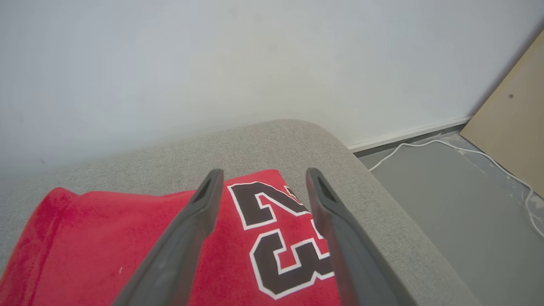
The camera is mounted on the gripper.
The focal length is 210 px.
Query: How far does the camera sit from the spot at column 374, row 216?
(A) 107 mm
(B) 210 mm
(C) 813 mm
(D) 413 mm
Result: (B) 210 mm
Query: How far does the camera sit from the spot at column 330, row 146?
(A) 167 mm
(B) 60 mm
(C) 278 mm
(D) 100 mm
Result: (C) 278 mm
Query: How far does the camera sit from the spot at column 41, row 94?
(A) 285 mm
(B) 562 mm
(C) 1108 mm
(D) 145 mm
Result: (A) 285 mm
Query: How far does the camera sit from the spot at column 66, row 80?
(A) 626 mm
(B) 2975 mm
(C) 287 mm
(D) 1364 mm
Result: (C) 287 mm
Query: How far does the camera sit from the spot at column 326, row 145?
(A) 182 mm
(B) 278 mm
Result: (B) 278 mm
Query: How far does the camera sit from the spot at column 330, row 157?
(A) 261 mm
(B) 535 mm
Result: (A) 261 mm
